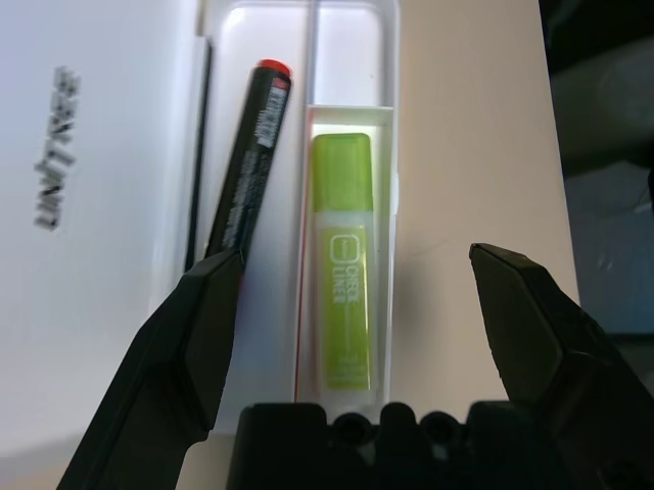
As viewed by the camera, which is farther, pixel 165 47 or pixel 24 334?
pixel 165 47

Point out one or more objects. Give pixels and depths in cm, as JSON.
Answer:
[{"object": "green highlighter", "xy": [343, 297], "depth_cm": 16.2}]

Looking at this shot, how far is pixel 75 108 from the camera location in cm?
13.6

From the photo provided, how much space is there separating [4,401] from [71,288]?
3.7 cm

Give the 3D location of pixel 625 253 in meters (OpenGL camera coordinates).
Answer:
(0.658, -0.017, -0.881)

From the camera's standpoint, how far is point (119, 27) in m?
0.149

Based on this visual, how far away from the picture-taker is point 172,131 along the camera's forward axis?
0.558ft

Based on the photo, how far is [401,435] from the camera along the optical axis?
0.199ft

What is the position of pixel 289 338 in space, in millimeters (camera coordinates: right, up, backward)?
(-16, -39, -171)

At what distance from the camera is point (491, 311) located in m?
0.109

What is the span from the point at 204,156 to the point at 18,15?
3.02 inches

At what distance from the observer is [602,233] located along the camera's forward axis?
2.914 ft

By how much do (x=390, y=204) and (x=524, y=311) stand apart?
0.095 meters

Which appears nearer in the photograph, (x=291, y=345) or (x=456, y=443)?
(x=456, y=443)

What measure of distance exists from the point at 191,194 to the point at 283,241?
0.044 m

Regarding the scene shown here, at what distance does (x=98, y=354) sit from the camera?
14.1 cm

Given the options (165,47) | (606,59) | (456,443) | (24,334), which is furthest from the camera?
(606,59)

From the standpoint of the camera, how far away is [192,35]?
17.9 cm
